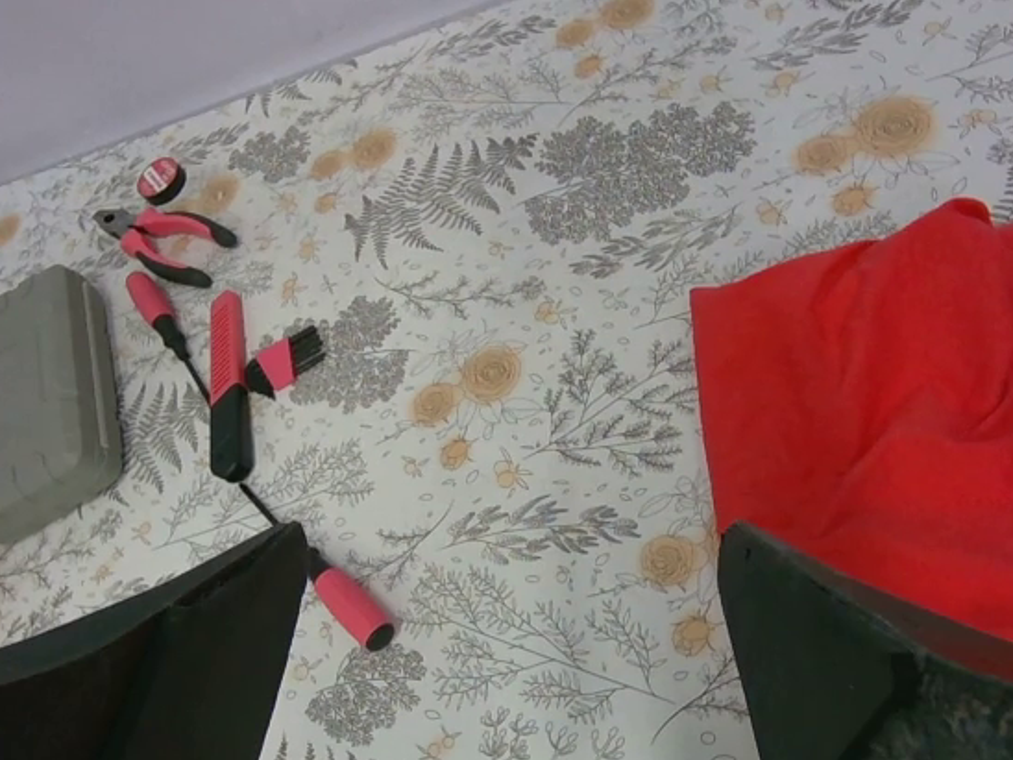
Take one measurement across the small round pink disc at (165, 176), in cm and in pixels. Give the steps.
True size ≈ 4.1 cm
Opposite edges: (145, 197), (179, 163)
Size in pixels = sqrt((179 - 145)^2 + (197 - 163)^2) = 48 px
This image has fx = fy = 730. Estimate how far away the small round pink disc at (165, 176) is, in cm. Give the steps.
Depth = focal length * true size / size in pixels = 730 * 4.1 / 48 = 62.4 cm
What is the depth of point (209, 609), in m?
0.102
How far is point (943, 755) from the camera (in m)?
0.070
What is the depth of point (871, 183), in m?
0.415
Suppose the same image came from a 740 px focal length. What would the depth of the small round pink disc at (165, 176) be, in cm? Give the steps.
Depth = focal length * true size / size in pixels = 740 * 4.1 / 48 = 63.2 cm
